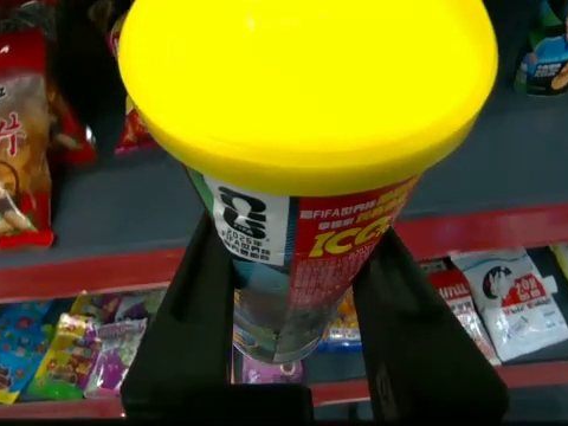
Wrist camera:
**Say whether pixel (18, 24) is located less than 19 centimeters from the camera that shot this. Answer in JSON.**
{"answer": false}

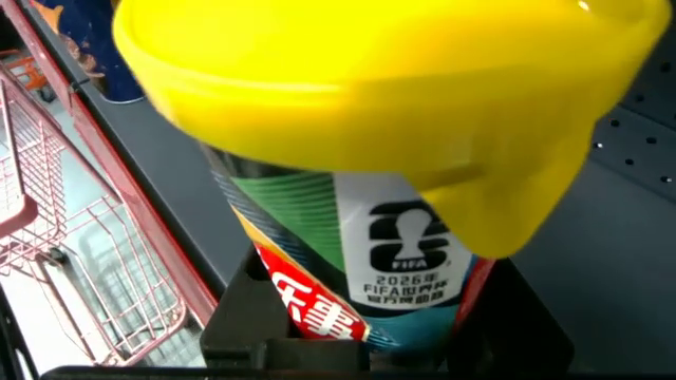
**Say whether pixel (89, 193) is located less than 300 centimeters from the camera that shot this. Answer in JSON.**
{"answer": true}

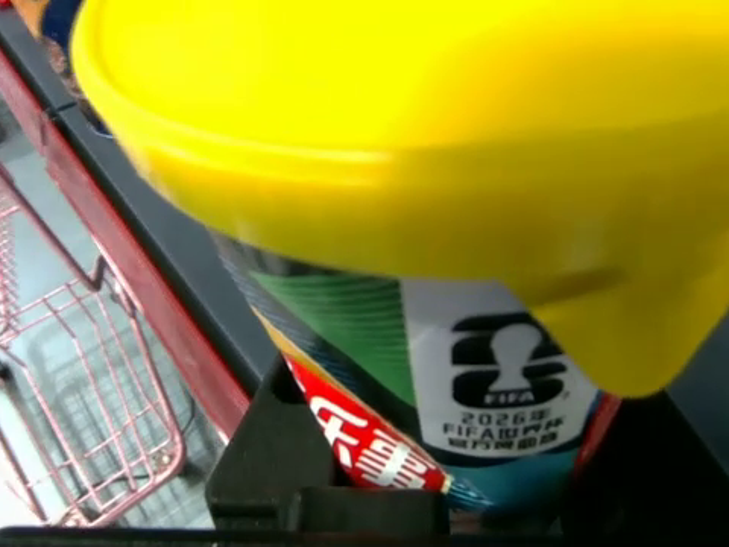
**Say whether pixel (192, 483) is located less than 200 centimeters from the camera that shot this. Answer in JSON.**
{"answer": true}

